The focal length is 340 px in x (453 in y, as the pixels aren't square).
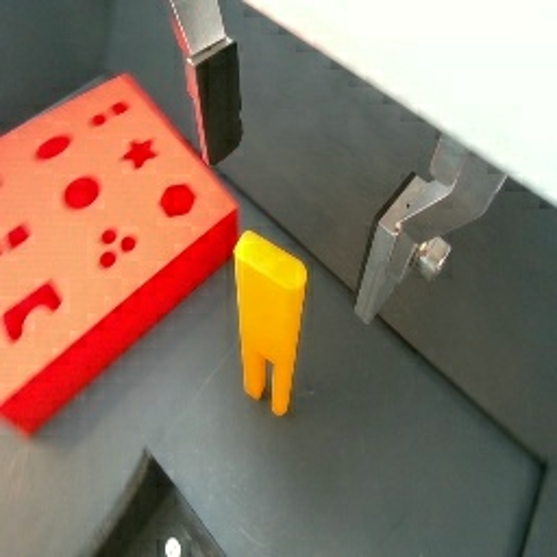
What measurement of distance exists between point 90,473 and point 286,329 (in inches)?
7.64

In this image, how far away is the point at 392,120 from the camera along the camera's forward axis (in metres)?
0.31

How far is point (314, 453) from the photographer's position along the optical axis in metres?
0.28

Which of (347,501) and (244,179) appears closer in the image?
(347,501)

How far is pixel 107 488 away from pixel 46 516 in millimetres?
44

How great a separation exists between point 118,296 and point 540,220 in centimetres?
34.2

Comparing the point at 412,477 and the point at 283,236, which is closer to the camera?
the point at 412,477

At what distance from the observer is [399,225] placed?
4.23 inches

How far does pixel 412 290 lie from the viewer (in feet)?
1.03

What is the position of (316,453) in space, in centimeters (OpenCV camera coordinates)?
(3.7, 10.9, 28.0)

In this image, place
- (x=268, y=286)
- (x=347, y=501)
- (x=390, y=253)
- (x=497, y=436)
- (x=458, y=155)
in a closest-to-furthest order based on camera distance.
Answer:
(x=458, y=155) → (x=390, y=253) → (x=268, y=286) → (x=347, y=501) → (x=497, y=436)

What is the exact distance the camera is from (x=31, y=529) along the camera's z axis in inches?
9.88

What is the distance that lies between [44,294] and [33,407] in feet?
0.23

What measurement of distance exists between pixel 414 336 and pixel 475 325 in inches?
1.99

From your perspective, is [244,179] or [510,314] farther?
[244,179]

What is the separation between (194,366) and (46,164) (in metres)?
0.22

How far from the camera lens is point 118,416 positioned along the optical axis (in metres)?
0.29

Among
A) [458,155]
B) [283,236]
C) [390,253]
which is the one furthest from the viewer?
[283,236]

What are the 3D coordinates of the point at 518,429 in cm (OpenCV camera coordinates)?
(20.6, 9.5, 28.1)

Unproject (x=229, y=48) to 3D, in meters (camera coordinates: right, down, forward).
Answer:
(-0.018, -0.071, 0.139)

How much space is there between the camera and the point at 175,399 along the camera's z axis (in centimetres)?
29.7

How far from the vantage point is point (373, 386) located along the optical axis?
307 mm

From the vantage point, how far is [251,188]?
15.42 inches
